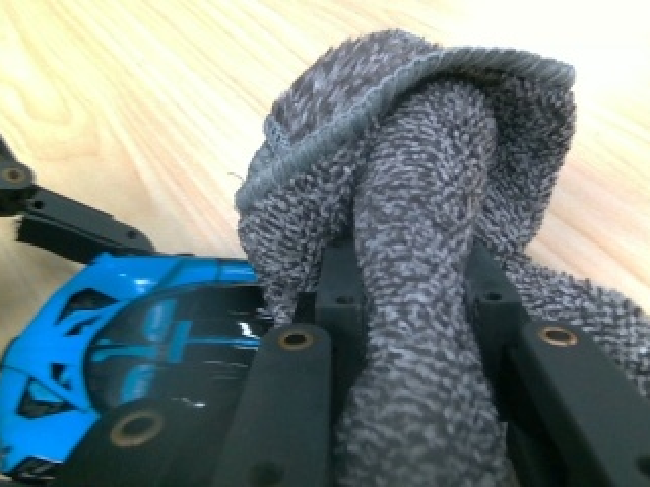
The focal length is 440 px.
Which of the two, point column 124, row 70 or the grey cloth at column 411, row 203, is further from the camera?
point column 124, row 70
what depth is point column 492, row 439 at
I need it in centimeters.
about 5.9 cm
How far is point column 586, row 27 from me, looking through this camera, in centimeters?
about 22.3 cm
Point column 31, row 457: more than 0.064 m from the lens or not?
yep
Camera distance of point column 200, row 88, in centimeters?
about 22.6 cm
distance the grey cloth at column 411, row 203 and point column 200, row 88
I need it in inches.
about 7.3 in
